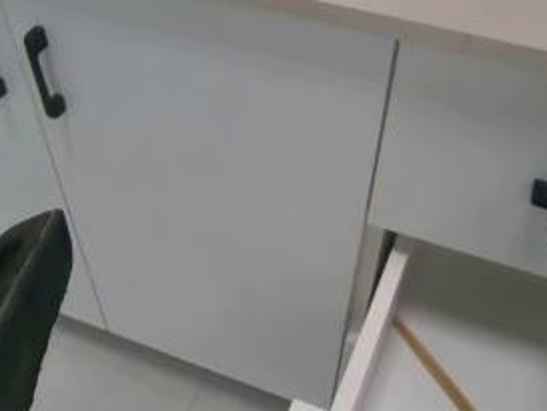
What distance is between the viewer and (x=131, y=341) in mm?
1182

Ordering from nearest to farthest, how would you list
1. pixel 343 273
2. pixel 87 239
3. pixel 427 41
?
pixel 427 41 < pixel 343 273 < pixel 87 239

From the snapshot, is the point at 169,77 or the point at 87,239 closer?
the point at 169,77

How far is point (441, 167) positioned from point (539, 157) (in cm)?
8.4

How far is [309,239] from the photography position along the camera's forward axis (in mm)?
743

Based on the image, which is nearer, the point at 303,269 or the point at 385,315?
the point at 385,315

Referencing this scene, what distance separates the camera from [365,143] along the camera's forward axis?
0.618 meters

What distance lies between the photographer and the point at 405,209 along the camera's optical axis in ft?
2.154

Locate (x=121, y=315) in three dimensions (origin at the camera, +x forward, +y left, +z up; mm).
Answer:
(1032, 243, -172)

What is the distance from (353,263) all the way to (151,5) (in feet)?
1.129

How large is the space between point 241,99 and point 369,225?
0.188m

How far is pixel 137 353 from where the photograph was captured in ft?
3.827

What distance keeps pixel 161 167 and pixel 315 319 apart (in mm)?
278

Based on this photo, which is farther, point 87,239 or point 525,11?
point 87,239

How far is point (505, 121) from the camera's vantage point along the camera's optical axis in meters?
0.546

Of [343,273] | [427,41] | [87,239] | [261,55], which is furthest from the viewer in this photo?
[87,239]

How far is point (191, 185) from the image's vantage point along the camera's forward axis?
75.0 centimetres

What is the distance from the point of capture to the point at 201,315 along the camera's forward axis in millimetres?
943

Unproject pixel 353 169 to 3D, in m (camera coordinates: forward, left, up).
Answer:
(0.645, -0.074, 0.034)

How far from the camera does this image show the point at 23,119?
776mm

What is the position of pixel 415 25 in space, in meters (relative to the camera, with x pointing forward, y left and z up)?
(0.502, -0.103, 0.132)

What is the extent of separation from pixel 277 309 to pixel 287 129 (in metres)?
0.302

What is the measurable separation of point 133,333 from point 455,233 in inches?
23.75
